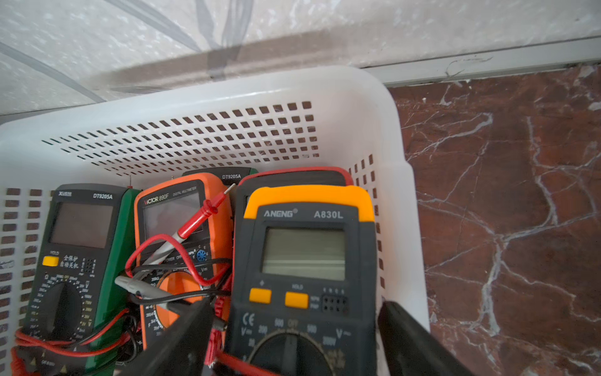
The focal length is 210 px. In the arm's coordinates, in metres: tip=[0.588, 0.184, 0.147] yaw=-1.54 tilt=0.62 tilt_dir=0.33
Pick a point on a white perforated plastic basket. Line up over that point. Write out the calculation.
White perforated plastic basket: at (227, 98)
Going straight down, the gripper lands at: (294, 309)
Error right in the image ≈ -0.054 m
Error up in the image ≈ 0.115 m
Image right, in the arm's axes = (cos(yaw), sin(yaw)) = (cos(-1.54), sin(-1.54)) = (0.031, -1.000)
Image up, in the arm's axes = (-sin(yaw), cos(yaw)) = (1.000, 0.031)
Move = error right × image right + error up × image up = -0.054 × (0.031, -1.000) + 0.115 × (1.000, 0.031) = (0.113, 0.058) m
New position = tip + move = (0.588, 0.184) + (0.113, 0.058) = (0.701, 0.242) m
Distance to move = √(0.113² + 0.058²) = 0.127 m
Lined up to begin with (within 0.02 m)? 0.127 ≥ 0.02, so no
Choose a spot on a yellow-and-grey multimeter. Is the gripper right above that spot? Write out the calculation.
Yellow-and-grey multimeter: at (305, 253)
Going straight down, the gripper lands at: (294, 309)
Error right in the image ≈ 0.004 m
Error up in the image ≈ 0.023 m
Image right, in the arm's axes = (cos(yaw), sin(yaw)) = (cos(-1.54), sin(-1.54)) = (0.031, -1.000)
Image up, in the arm's axes = (-sin(yaw), cos(yaw)) = (1.000, 0.031)
Move = error right × image right + error up × image up = 0.004 × (0.031, -1.000) + 0.023 × (1.000, 0.031) = (0.023, -0.003) m
New position = tip + move = (0.588, 0.184) + (0.023, -0.003) = (0.611, 0.181) m
Distance to move = √(0.023² + (-0.003)²) = 0.023 m
Lined up (within 0.02 m)? 0.023 ≥ 0.02, so no
